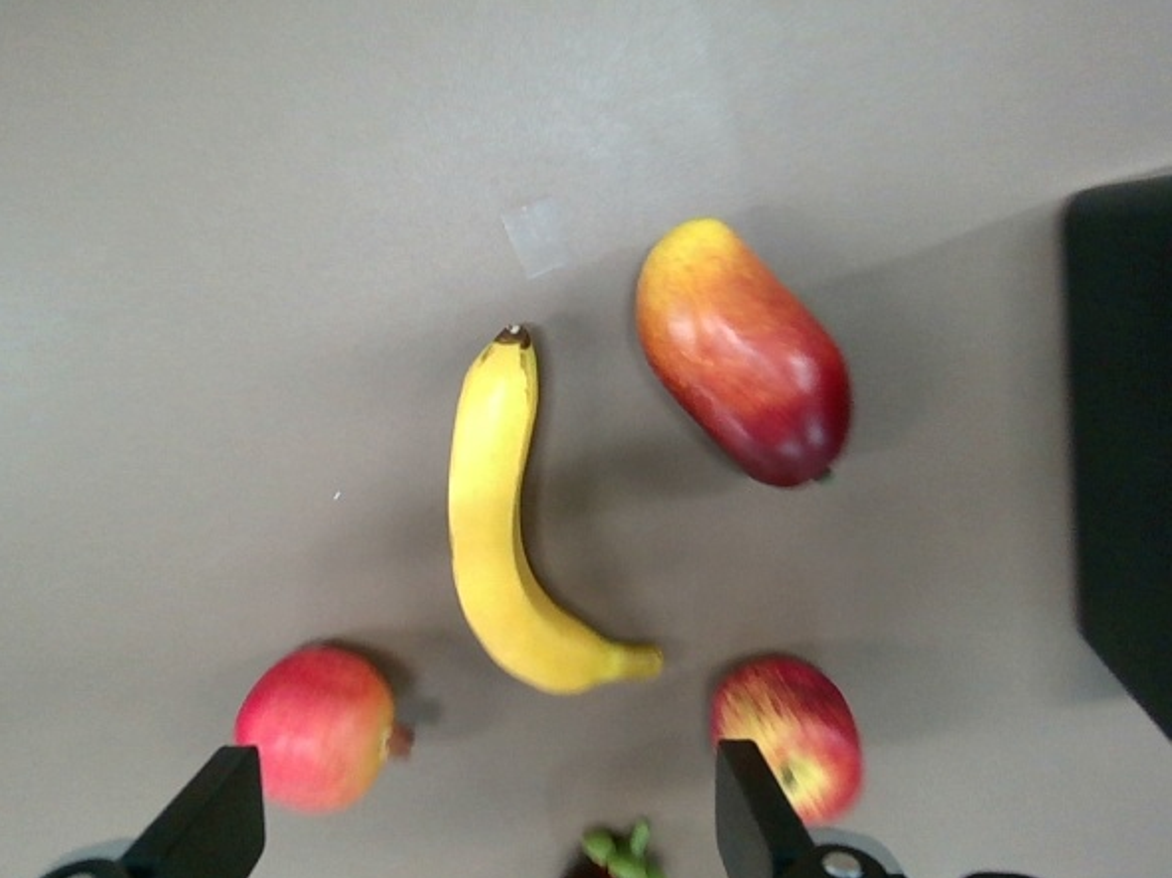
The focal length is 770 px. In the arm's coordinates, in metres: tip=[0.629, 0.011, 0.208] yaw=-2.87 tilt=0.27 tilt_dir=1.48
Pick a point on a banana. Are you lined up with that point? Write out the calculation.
Banana: at (543, 644)
Spot straight below the gripper: (563, 446)
Gap right in the picture ~ -0.008 m
Gap up in the picture ~ -0.090 m
Picture right, in the arm's axes = (cos(yaw), sin(yaw)) = (cos(-2.87), sin(-2.87)) = (-0.963, -0.268)
Picture up, in the arm's axes = (-sin(yaw), cos(yaw)) = (0.268, -0.963)
Move = gap right * picture right + gap up * picture up = -0.008 * (-0.963, -0.268) + (-0.090) * (0.268, -0.963) = (-0.016, 0.089) m
New position = tip + move = (0.629, 0.011) + (-0.016, 0.089) = (0.613, 0.100) m
Distance to move = sqrt((-0.016)**2 + 0.089**2) = 0.090 m
Lined up (within 0.02 m)? 0.090 >= 0.02, so no
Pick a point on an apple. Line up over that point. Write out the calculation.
Apple: at (777, 700)
Spot straight below the gripper: (563, 446)
Gap right in the picture ~ 0.100 m
Gap up in the picture ~ -0.109 m
Picture right, in the arm's axes = (cos(yaw), sin(yaw)) = (cos(-2.87), sin(-2.87)) = (-0.963, -0.268)
Picture up, in the arm's axes = (-sin(yaw), cos(yaw)) = (0.268, -0.963)
Move = gap right * picture right + gap up * picture up = 0.100 * (-0.963, -0.268) + (-0.109) * (0.268, -0.963) = (-0.126, 0.078) m
New position = tip + move = (0.629, 0.011) + (-0.126, 0.078) = (0.503, 0.089) m
Distance to move = sqrt((-0.126)**2 + 0.078**2) = 0.148 m
Lined up to begin with (within 0.02 m)? 0.148 >= 0.02, so no
